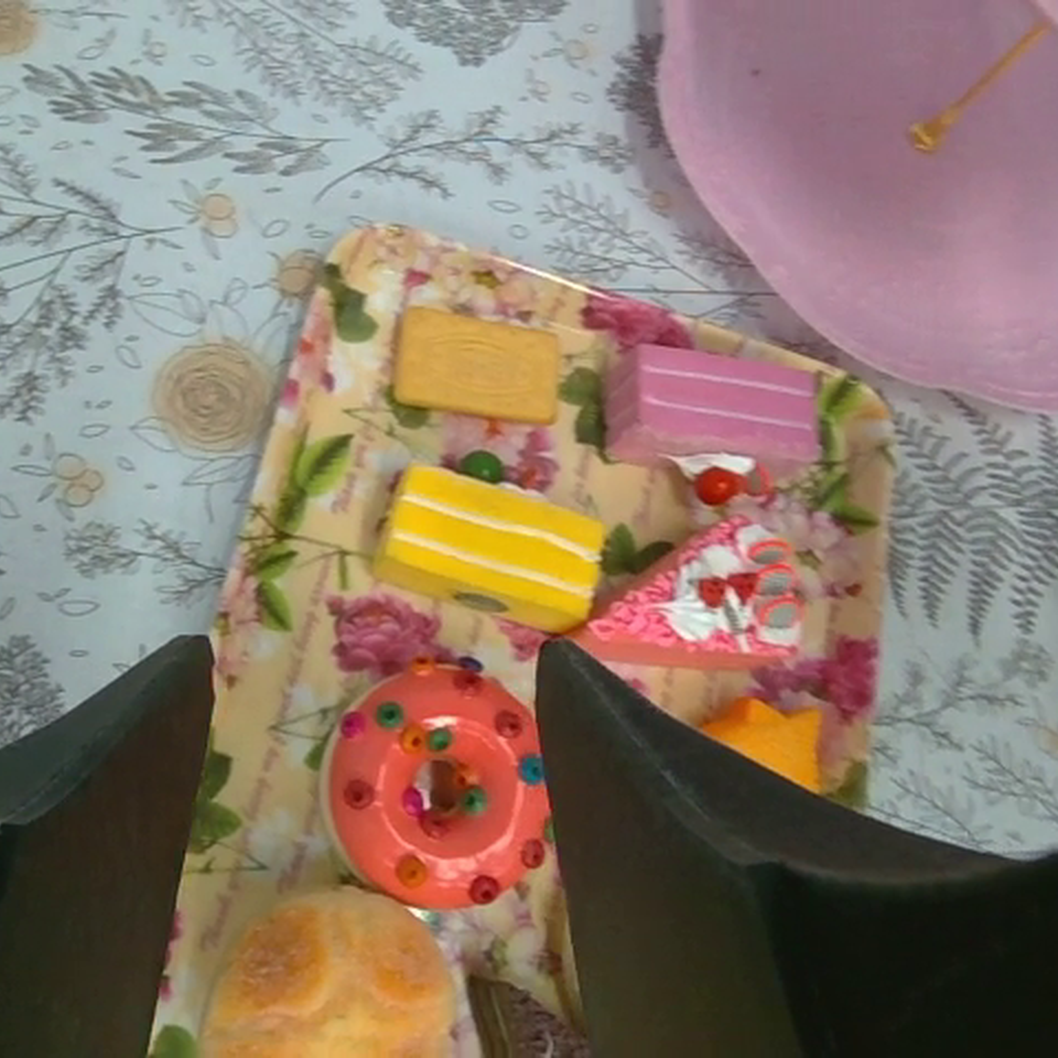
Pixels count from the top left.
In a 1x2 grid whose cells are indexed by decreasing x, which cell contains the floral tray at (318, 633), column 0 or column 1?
Column 1
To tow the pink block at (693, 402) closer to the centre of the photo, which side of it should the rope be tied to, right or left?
Left
